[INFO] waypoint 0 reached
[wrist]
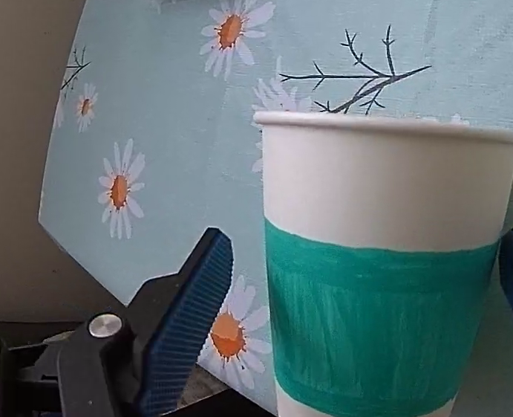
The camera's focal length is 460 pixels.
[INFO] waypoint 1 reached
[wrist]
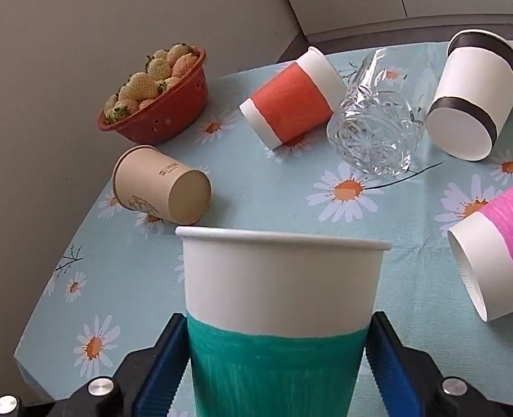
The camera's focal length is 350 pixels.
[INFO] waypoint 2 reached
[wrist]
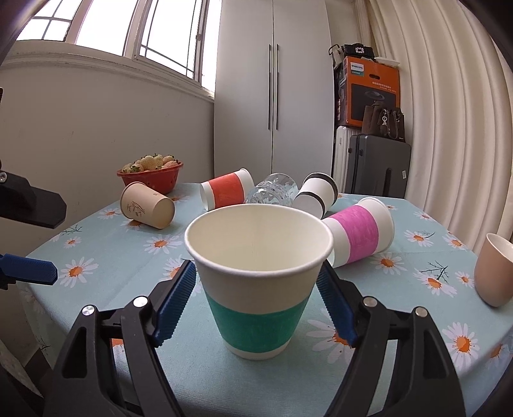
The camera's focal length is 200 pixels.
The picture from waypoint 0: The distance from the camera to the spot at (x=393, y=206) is eighty-nine millimetres.
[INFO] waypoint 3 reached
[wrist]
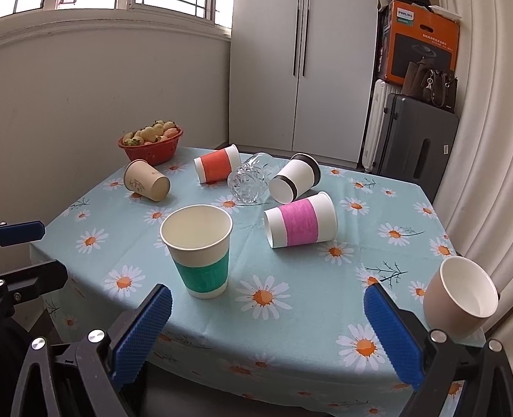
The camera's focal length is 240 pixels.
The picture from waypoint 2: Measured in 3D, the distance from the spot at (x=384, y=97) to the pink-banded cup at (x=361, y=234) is one thousand four hundred twenty-four millimetres.
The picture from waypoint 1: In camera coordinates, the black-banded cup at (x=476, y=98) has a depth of one hundred ninety-five millimetres.
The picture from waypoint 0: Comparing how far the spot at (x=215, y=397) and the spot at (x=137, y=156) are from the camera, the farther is the spot at (x=215, y=397).
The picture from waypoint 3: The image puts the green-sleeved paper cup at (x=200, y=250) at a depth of two hundred twelve millimetres.
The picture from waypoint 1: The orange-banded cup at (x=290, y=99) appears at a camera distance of two hundred ninety-nine millimetres.
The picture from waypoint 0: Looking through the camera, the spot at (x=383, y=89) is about one hundred sixty-six millimetres away.
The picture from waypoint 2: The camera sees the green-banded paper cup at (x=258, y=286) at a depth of seventy-one millimetres.
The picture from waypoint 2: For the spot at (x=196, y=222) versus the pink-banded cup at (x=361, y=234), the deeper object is the pink-banded cup at (x=361, y=234).
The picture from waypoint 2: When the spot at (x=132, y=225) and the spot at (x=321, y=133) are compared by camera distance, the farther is the spot at (x=321, y=133).
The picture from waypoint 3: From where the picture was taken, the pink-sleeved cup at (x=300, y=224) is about three hundred thirteen millimetres away.
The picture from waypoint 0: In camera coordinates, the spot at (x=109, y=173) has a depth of three hundred eighteen millimetres.
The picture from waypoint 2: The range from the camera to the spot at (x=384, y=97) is nine hundred eighty-seven millimetres.
